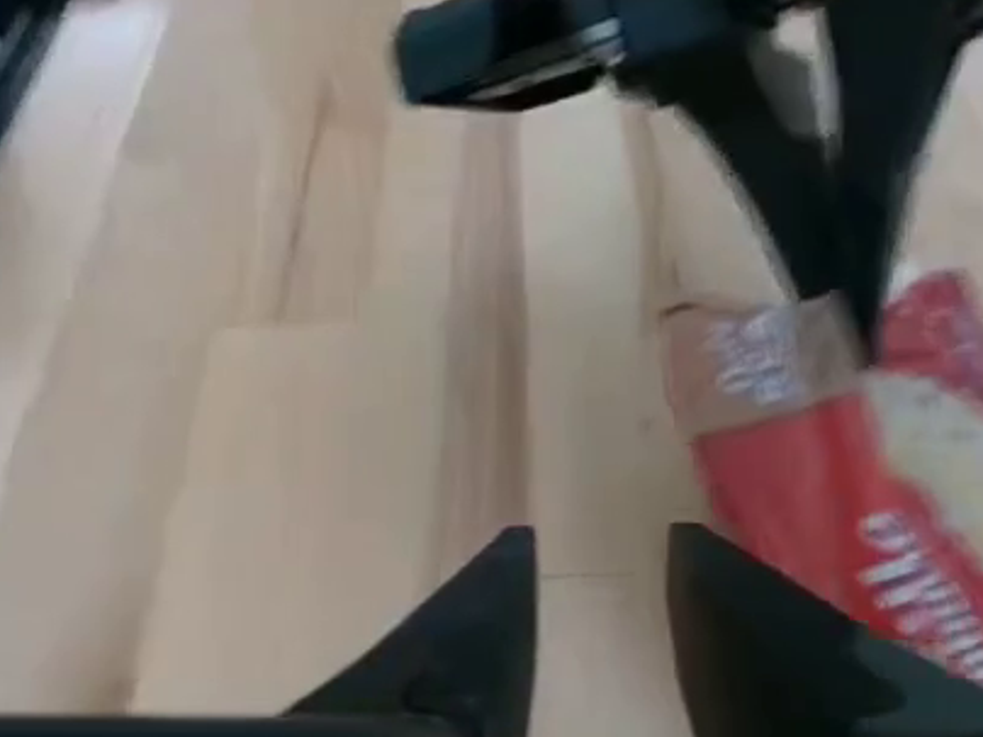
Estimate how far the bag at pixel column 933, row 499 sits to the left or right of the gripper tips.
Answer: 71 mm to the right
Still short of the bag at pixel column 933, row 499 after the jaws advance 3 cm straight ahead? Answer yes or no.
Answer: yes
